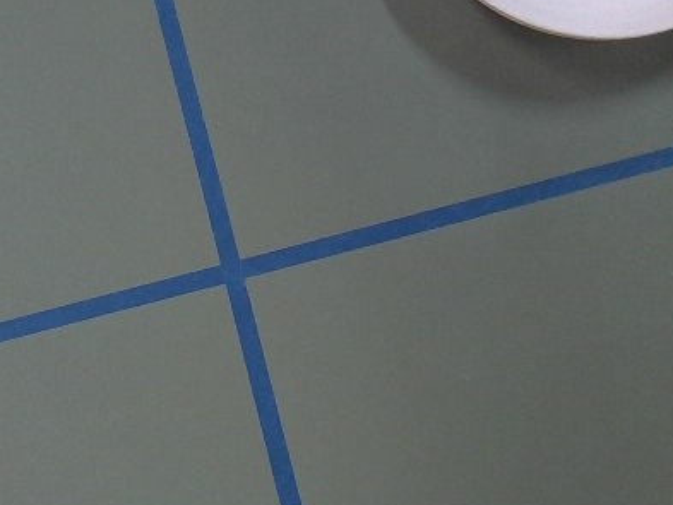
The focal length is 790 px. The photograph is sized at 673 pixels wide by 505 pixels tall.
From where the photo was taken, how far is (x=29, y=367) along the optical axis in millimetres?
389

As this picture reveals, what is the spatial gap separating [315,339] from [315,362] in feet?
0.036

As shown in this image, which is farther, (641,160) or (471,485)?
(641,160)

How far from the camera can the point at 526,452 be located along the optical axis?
1.268 feet

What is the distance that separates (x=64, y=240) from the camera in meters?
0.402

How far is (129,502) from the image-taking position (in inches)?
14.87

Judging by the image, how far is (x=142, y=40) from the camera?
0.423 metres

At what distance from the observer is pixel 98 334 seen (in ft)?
1.289

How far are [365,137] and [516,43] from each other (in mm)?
94

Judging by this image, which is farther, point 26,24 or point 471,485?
point 26,24

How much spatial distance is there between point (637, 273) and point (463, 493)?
0.141 metres

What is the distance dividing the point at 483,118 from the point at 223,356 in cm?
18.1

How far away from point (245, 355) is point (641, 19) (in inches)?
10.34

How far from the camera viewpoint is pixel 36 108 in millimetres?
414

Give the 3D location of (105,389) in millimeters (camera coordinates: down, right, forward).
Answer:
(68, -115, 388)

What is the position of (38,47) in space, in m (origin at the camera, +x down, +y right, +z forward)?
(-0.109, -0.157, 0.421)

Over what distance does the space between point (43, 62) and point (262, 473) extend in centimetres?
24.2

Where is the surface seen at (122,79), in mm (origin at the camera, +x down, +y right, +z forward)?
(-91, -112, 418)

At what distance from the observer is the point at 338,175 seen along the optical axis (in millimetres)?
411

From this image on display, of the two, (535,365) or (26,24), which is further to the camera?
(26,24)

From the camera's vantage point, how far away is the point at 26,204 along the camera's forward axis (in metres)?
0.405
